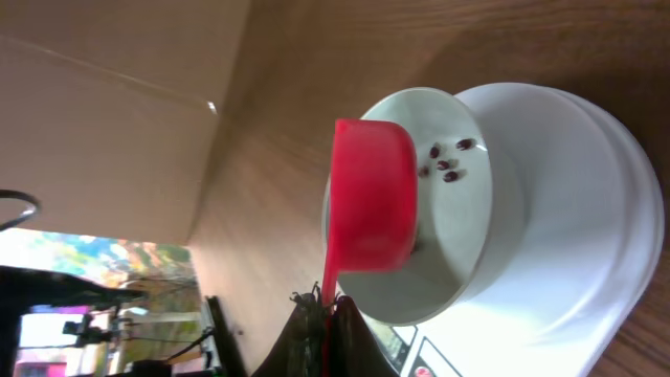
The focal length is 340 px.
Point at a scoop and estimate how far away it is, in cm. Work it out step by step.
Location: (373, 162)
Opposite edges: (368, 271), (378, 122)
Span in the image = √((378 − 368)² + (271 − 122)²) = 149 px
Real span ≈ 5.1 cm
Depth = focal length × real span ÷ span in the image = 340 × 5.1 ÷ 149 = 11.6 cm
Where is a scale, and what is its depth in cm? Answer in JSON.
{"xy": [508, 300], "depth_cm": 16.1}
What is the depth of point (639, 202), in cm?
13.8
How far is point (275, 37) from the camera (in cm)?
63.6
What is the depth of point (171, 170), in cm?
88.7
